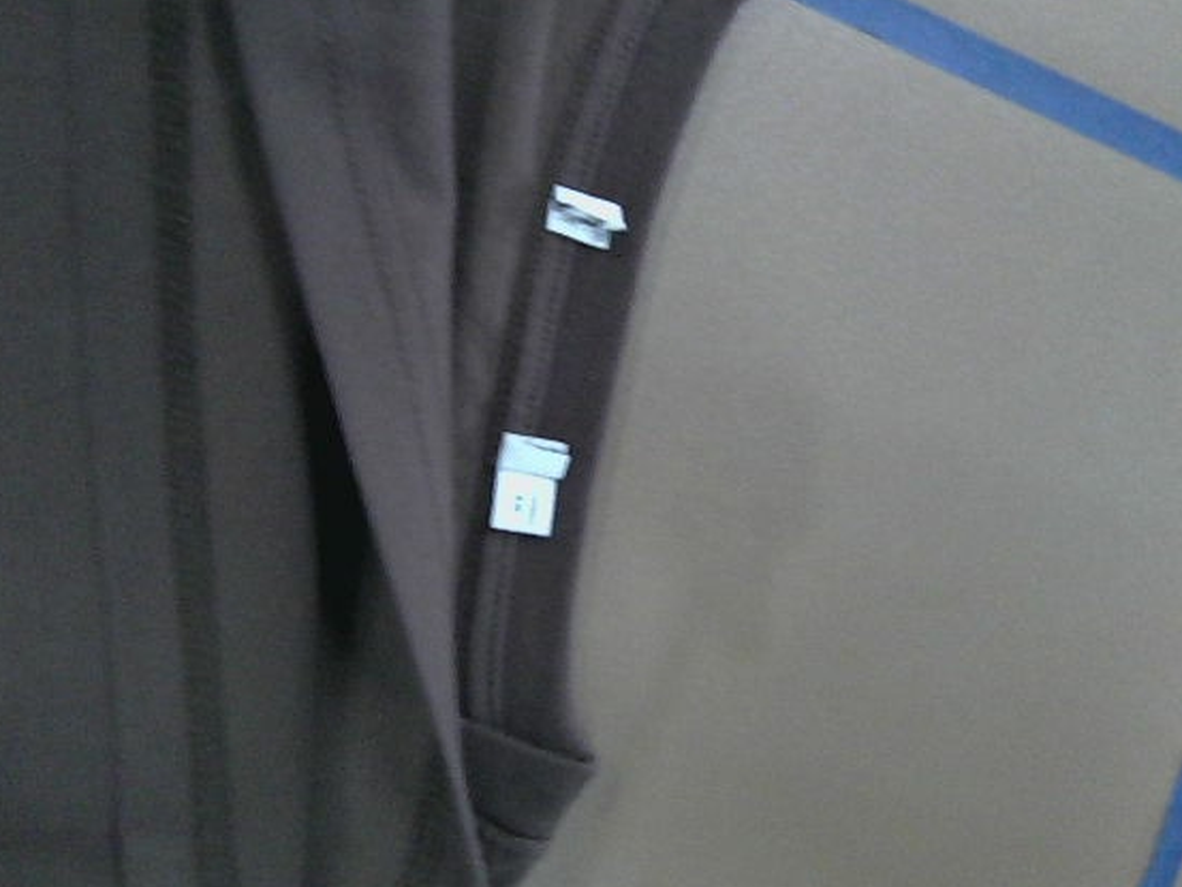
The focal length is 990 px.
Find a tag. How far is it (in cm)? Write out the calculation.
Pixel: (580, 216)
Edges: (547, 206), (622, 231)
Apparent size = sqrt((622 - 547)^2 + (231 - 206)^2) = 79 px
Physical size: about 1.6 cm
Distance from the camera = focal length * physical size / apparent size = 990 * 1.6 / 79 = 20.1 cm
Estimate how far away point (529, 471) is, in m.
0.20
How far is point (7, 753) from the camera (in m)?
0.18
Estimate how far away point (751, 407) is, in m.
0.21
